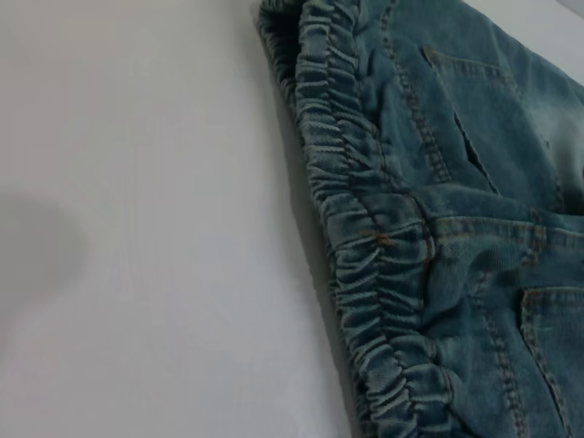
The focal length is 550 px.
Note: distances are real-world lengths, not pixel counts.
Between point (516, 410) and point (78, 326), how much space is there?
0.203 meters

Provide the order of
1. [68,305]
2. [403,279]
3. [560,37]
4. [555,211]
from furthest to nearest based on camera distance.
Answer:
[560,37], [555,211], [403,279], [68,305]

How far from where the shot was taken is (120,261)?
0.182 m

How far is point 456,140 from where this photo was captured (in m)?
0.308

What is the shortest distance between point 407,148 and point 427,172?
0.016 metres

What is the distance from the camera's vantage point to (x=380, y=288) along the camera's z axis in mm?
229

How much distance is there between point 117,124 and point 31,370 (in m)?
0.091

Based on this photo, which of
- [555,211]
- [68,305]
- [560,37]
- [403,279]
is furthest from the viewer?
[560,37]

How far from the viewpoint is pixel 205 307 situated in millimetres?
194

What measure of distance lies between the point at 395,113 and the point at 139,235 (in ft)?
0.510

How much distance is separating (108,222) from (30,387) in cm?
5.7

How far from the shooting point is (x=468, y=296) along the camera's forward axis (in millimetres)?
269

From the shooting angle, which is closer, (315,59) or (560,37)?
(315,59)

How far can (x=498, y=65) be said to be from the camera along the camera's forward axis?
39.6 centimetres

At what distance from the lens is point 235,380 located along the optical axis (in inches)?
7.46

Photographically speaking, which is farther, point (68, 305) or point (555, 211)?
point (555, 211)

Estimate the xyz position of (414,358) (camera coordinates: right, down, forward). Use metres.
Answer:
(0.052, 0.055, 0.227)

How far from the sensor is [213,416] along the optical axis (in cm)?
18.0

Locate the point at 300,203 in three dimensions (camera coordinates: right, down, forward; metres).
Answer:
(0.006, -0.009, 0.242)

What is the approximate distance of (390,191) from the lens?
0.248m

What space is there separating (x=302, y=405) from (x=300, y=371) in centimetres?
1.2

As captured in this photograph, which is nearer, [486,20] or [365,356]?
[365,356]

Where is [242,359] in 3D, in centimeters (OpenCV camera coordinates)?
(-1.5, 4.8, 19.4)
